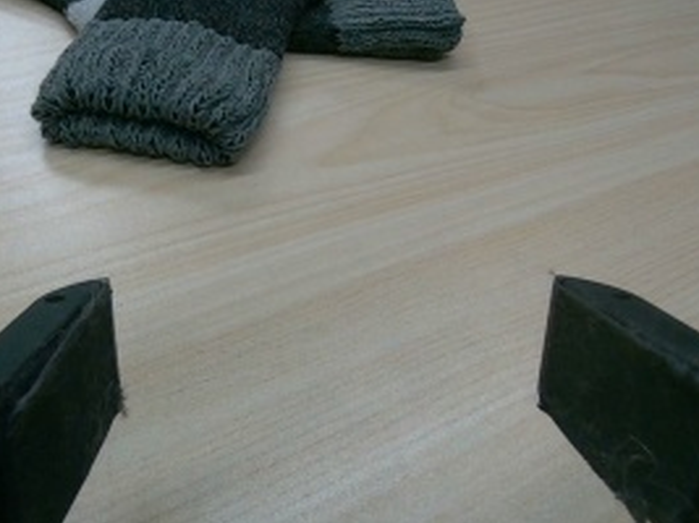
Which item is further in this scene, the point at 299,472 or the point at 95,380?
the point at 299,472

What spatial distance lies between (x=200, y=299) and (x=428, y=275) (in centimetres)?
6.7

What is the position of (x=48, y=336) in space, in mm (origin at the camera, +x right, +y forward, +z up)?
(-40, 71, -10)

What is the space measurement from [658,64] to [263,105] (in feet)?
0.753

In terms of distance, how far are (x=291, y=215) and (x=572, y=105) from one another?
0.507 feet

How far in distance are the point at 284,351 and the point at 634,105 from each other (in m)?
0.219

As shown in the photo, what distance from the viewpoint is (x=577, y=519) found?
0.124 meters

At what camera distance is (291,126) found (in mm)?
218

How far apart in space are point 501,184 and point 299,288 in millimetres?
93

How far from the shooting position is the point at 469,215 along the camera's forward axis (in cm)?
19.7

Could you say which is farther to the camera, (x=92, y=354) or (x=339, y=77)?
(x=339, y=77)

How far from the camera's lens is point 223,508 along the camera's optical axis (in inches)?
4.52

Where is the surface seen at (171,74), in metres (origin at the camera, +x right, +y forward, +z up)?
(-0.062, 0.192, 0.065)

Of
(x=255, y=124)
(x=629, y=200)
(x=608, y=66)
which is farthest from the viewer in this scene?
(x=608, y=66)

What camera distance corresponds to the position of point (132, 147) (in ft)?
0.621

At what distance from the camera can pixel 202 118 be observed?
0.185m

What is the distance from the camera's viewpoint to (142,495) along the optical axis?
0.372 feet

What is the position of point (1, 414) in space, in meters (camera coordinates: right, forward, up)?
(-0.038, 0.058, -0.017)

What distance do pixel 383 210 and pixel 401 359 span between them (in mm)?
60

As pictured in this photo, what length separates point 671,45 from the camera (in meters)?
0.341

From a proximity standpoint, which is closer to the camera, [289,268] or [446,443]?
[446,443]

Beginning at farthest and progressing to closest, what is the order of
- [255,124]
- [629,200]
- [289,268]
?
1. [629,200]
2. [255,124]
3. [289,268]

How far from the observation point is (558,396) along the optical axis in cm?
9.6
